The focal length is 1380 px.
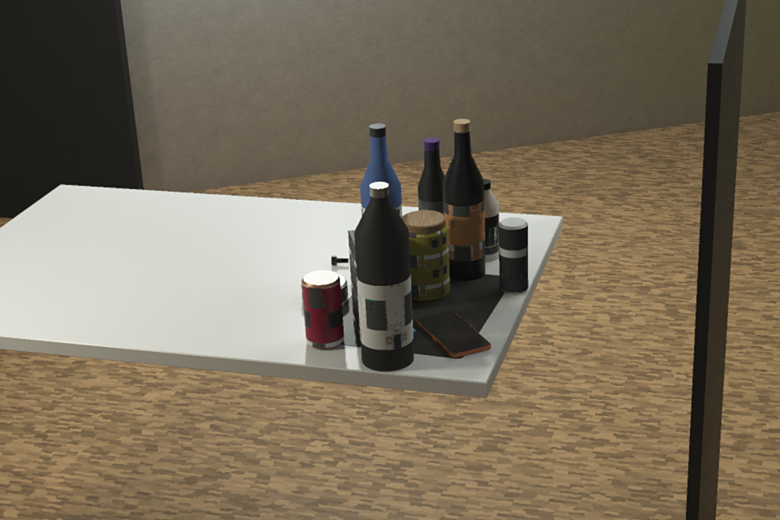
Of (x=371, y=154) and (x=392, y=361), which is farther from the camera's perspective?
(x=371, y=154)

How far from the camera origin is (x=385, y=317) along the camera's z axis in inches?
88.15

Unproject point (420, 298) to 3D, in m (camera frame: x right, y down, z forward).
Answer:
(0.055, 0.070, 2.509)

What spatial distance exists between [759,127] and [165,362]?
12.735 feet

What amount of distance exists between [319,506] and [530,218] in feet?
2.991

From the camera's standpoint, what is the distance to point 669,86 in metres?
5.679

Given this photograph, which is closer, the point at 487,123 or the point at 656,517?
the point at 656,517

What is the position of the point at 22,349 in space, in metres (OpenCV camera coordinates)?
(-0.657, 0.160, 2.469)

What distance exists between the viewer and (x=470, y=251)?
8.435ft

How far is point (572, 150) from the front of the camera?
5528mm

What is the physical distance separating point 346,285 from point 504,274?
0.947 feet

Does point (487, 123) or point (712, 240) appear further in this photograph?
point (487, 123)

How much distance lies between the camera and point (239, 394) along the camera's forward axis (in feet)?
12.472

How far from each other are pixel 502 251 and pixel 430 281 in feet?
0.467

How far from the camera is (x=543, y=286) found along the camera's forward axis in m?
4.360

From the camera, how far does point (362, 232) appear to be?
7.216 feet

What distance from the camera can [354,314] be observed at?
2.408m
